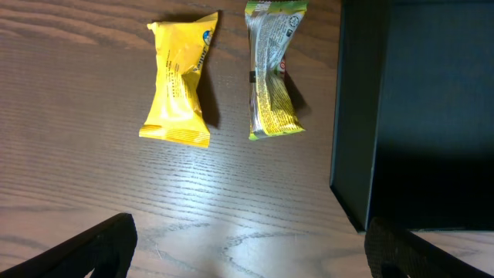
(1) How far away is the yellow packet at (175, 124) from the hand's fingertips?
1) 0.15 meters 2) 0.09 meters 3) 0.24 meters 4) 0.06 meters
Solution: 1)
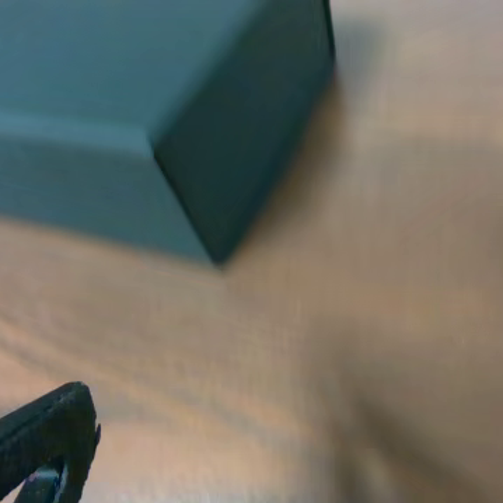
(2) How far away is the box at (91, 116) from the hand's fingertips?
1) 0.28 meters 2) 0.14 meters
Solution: 2)
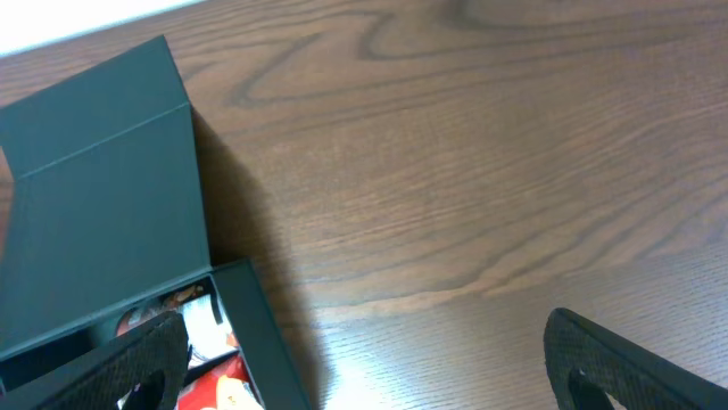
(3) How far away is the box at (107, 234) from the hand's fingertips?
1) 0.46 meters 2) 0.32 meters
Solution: 2)
